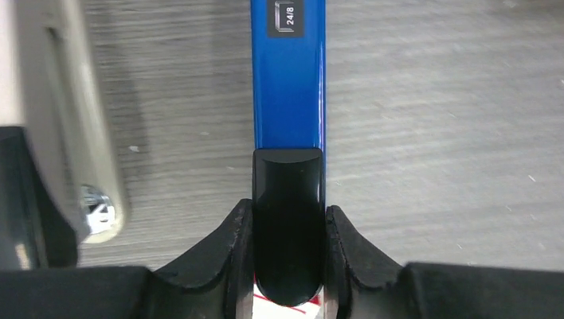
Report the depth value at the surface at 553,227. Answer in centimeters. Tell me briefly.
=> From the lens, the surface at 553,227 is about 20.1 cm away.
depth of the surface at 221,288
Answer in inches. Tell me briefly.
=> Looking through the camera, the surface at 221,288 is about 2.6 in away.
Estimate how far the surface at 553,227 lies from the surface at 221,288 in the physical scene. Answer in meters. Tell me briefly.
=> The surface at 553,227 lies at a distance from the surface at 221,288 of about 0.224 m.
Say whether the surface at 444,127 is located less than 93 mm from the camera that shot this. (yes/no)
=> no
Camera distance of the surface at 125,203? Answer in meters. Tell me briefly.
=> Seen from the camera, the surface at 125,203 lies at a depth of 0.183 m.
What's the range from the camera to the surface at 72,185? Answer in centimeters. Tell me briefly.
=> The distance between the lens and the surface at 72,185 is 14.4 cm.
